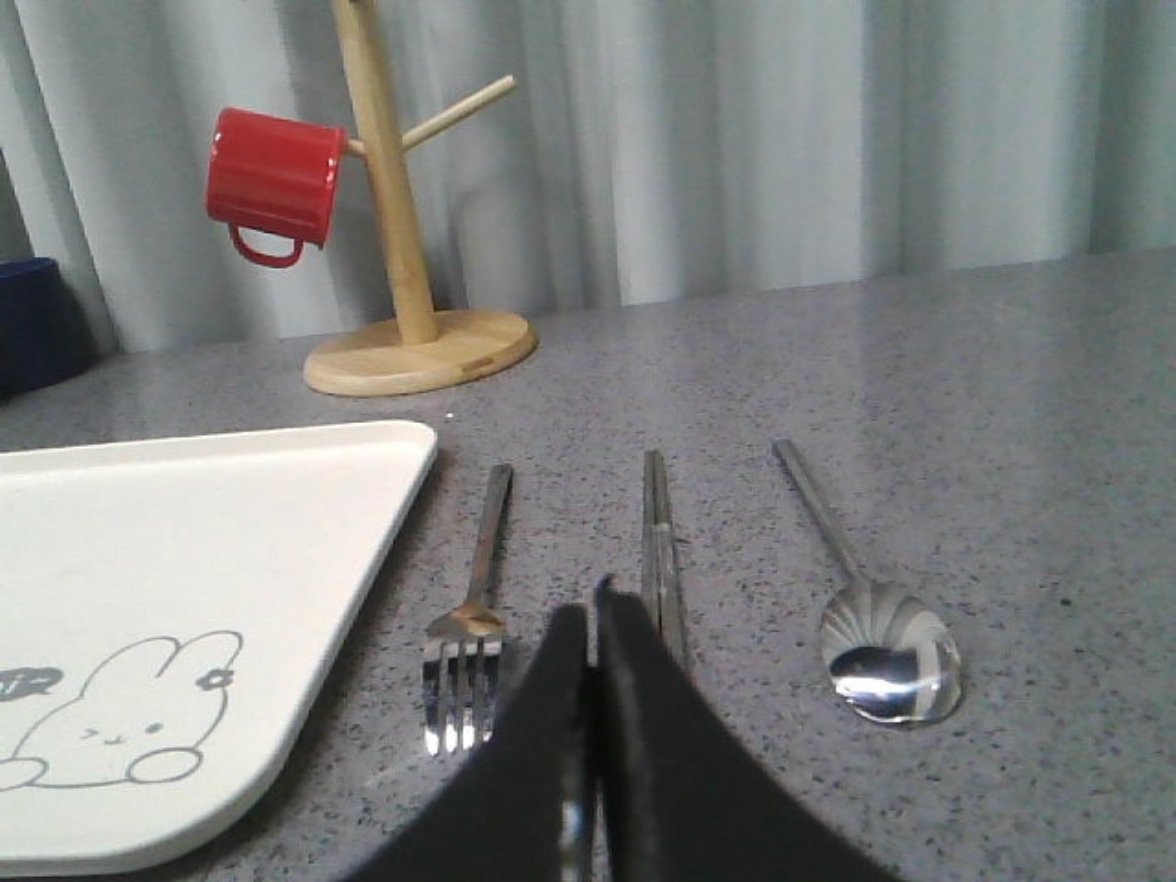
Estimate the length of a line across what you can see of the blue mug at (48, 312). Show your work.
True size ≈ 8.7 cm
Edge pixels: (48, 258), (48, 384)
Size in pixels = 384 − 258 = 126 px
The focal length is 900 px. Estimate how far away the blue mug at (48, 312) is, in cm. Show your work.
Depth = focal length × true size / size in pixels = 900 × 8.7 / 126 = 62.1 cm
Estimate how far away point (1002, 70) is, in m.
0.60
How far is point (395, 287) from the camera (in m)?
0.58
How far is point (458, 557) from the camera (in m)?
0.35
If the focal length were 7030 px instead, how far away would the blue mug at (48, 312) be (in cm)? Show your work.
Depth = focal length × true size / size in pixels = 7030 × 8.7 / 126 = 485.4 cm
